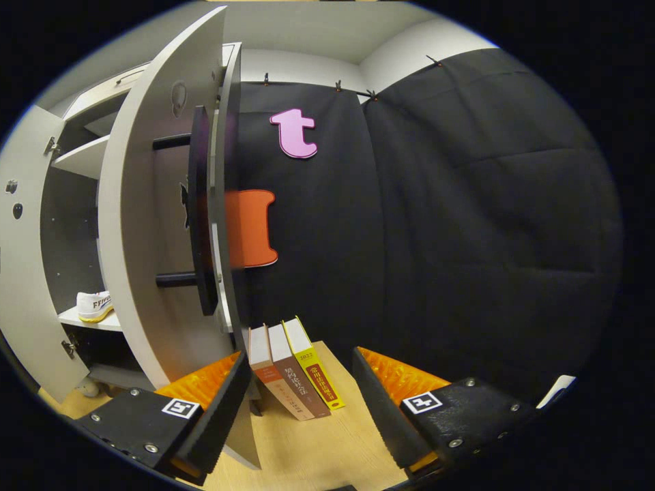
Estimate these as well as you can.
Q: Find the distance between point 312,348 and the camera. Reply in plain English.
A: I'd estimate 14.2 inches.
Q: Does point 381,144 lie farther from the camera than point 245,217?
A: Yes
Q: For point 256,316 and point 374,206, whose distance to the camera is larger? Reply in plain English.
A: That's point 374,206.
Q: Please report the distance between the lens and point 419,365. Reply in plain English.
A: Maybe 28.8 inches.
